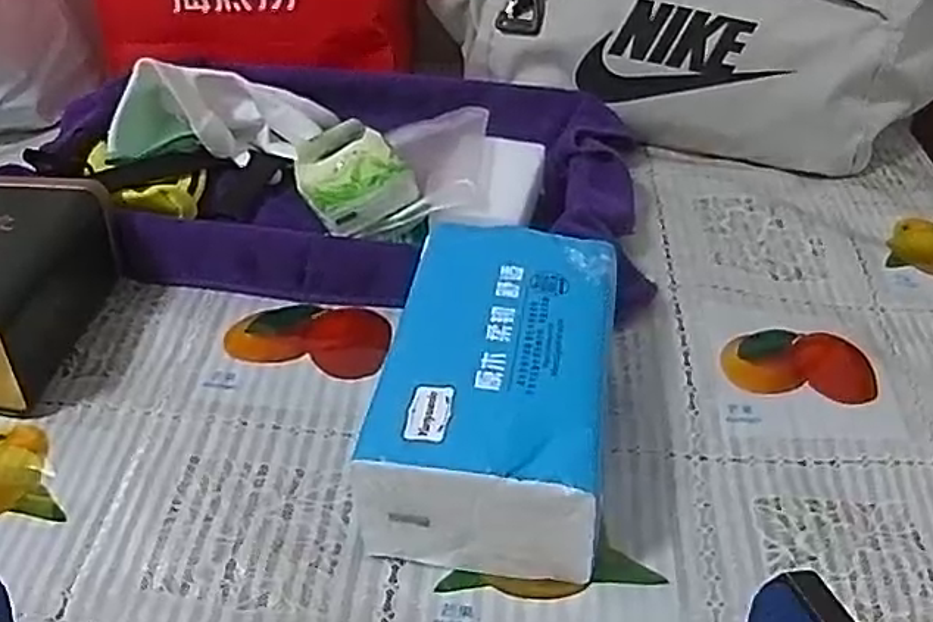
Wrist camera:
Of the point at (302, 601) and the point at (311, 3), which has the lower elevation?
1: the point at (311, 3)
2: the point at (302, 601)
2

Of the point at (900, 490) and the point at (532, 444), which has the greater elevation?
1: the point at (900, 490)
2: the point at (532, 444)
2

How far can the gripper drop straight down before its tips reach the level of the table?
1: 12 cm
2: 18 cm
2

